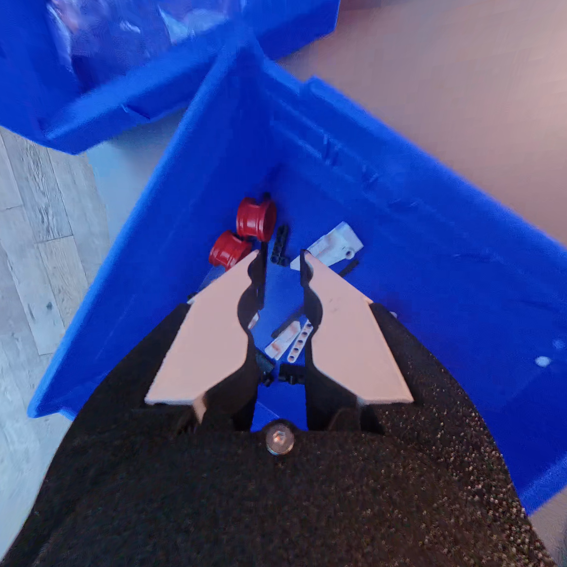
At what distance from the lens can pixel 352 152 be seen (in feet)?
0.388

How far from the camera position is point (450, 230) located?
12.2cm

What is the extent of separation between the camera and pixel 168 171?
0.356 feet

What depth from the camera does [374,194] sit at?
141 millimetres

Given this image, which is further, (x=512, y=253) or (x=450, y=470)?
(x=512, y=253)

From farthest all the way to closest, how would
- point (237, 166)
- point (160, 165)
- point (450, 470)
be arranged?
point (237, 166), point (160, 165), point (450, 470)

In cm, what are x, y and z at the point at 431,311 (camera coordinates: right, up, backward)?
(11.8, -2.2, -19.6)

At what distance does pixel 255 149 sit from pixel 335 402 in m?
0.145

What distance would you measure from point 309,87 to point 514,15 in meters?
0.188

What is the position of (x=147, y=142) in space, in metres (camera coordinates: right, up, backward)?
(-0.111, 0.116, -0.206)

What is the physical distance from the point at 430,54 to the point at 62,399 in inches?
12.75

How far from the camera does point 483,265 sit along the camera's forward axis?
133 millimetres

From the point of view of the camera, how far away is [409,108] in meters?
0.179

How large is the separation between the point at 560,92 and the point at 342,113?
18.9 centimetres

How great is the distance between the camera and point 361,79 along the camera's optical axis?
17.9cm

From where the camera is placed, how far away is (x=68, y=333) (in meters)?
0.125

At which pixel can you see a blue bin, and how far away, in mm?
(440, 241), 139 mm

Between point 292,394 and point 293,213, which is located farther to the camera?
point 292,394
